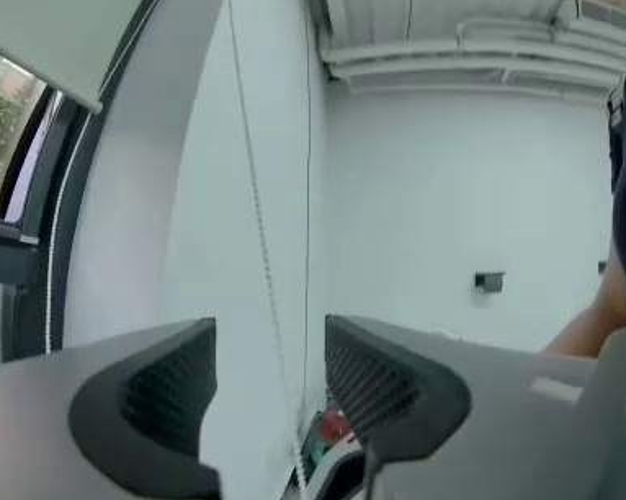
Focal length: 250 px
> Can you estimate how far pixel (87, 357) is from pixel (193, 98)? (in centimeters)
~33.0 centimetres
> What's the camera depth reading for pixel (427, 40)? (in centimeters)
124.4 centimetres, roughly.
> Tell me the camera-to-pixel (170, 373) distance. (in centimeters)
It's about 8.3 centimetres away.
